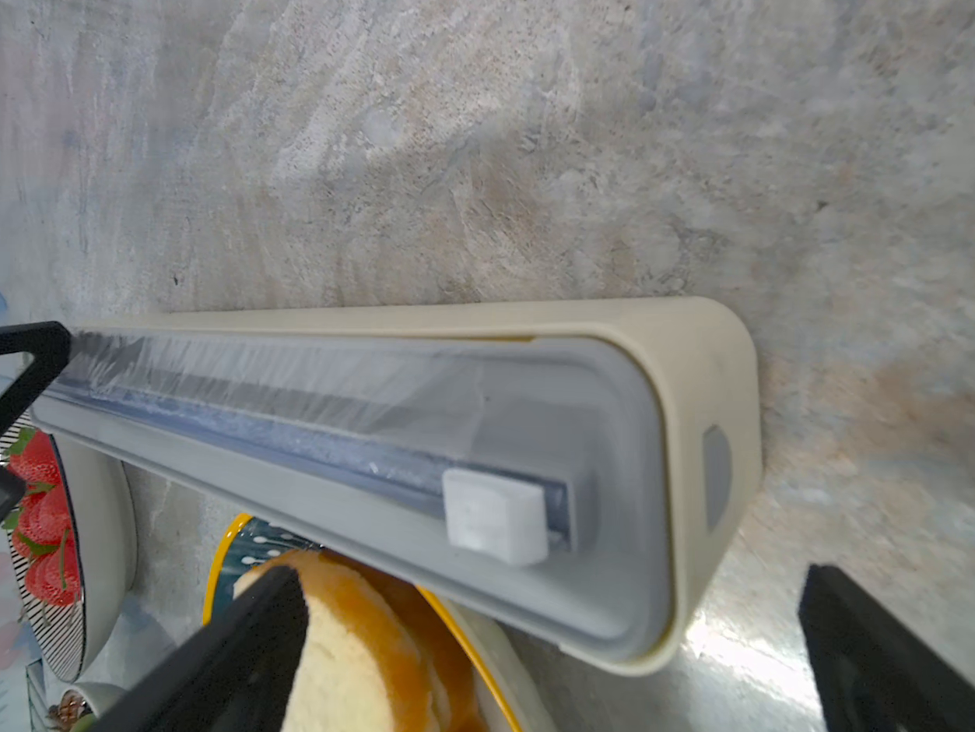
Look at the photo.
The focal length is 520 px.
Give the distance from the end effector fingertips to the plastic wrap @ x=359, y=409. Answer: 57 millimetres.
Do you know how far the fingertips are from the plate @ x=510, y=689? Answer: 64 millimetres.
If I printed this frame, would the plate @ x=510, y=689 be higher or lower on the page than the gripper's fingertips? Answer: Lower.
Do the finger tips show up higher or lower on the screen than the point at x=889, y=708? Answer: Higher.
